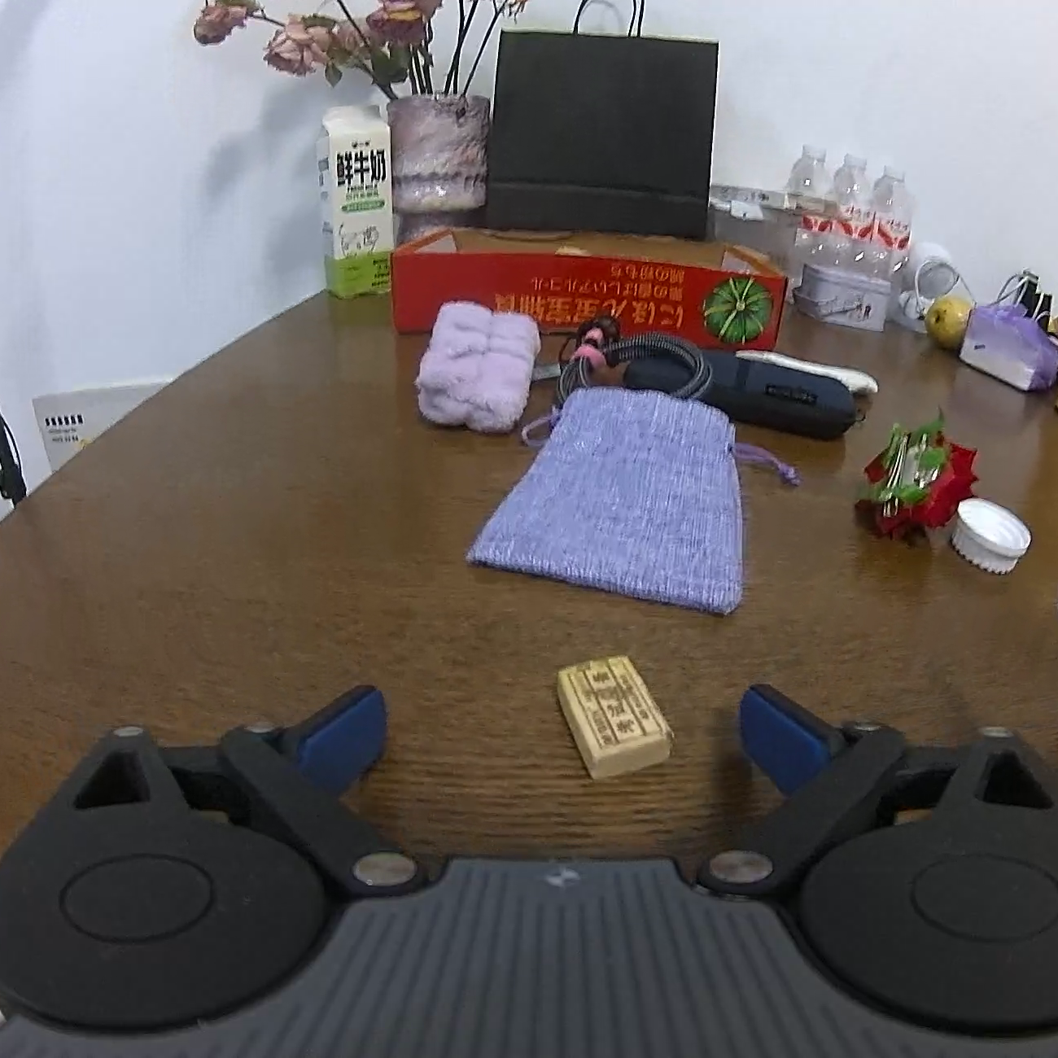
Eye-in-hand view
Width across the fluffy lilac towel roll at 474,373, please. Answer in cm. 5.6
Which one's further back, the milk carton at 356,237 or the fluffy lilac towel roll at 474,373? milk carton
